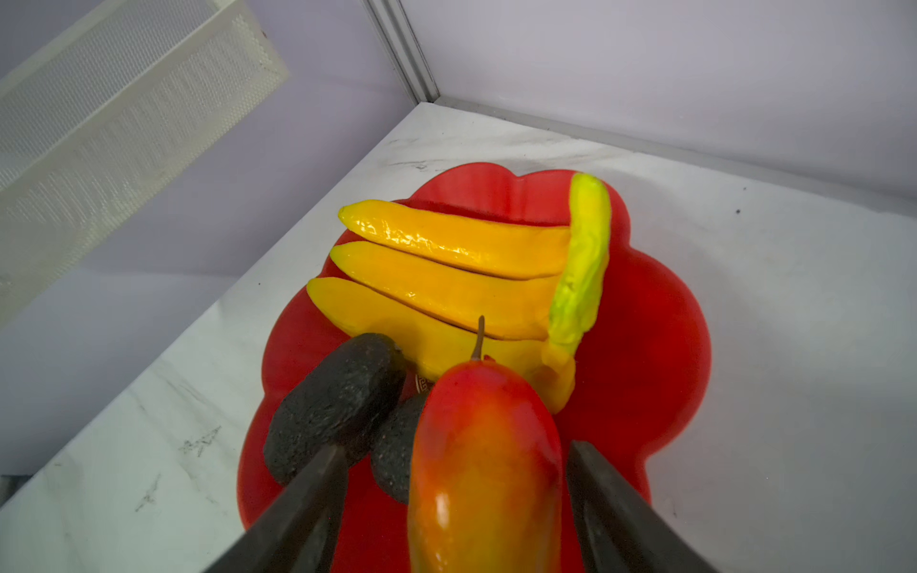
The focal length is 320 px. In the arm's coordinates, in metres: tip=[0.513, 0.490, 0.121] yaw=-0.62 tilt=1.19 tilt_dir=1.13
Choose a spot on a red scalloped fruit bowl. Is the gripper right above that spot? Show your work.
Red scalloped fruit bowl: pixel (645, 349)
Going straight down, the gripper lands at: (450, 461)
Gap right in the image ≈ 0.069 m
Gap up in the image ≈ 0.043 m
Image right, in the arm's axes = (cos(yaw), sin(yaw)) = (cos(-0.62), sin(-0.62)) = (0.814, -0.581)
Image up, in the arm's axes = (-sin(yaw), cos(yaw)) = (0.581, 0.814)
Move = gap right · image right + gap up · image up = 0.069 · (0.814, -0.581) + 0.043 · (0.581, 0.814) = (0.081, -0.005) m
Target = tip + move = (0.513, 0.490) + (0.081, -0.005) = (0.594, 0.485) m
Length of the move = √(0.081² + (-0.005)²) = 0.081 m
Lined up (within 0.02 m)? 0.081 ≥ 0.02, so no
